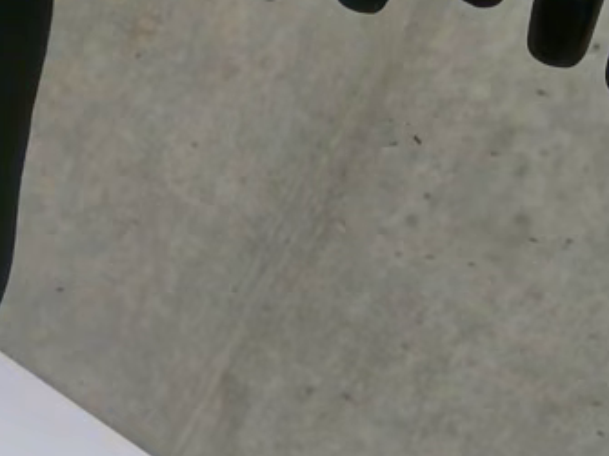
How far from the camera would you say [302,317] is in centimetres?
72.7

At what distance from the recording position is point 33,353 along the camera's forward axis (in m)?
0.825

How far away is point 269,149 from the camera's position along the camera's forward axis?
74.8 centimetres

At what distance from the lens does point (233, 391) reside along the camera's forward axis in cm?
74.6

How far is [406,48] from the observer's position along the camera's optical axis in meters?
0.709

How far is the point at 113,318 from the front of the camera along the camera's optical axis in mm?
795

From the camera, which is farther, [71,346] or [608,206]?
[71,346]

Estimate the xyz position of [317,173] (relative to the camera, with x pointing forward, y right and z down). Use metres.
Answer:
(0.731, 0.014, -0.055)

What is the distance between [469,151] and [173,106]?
0.321 metres

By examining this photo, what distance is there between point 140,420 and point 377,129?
400 millimetres

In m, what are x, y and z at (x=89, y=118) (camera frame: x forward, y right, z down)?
(0.817, -0.239, -0.121)

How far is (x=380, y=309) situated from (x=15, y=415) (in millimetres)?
380

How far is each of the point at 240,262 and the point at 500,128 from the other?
29.4cm

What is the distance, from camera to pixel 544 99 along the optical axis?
0.665 meters

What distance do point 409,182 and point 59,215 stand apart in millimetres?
401

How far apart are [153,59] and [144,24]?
41mm

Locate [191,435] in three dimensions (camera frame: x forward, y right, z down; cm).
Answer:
(75.8, -11.9, 22.0)

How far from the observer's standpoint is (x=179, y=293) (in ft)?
2.532

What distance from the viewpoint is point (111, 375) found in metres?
0.792
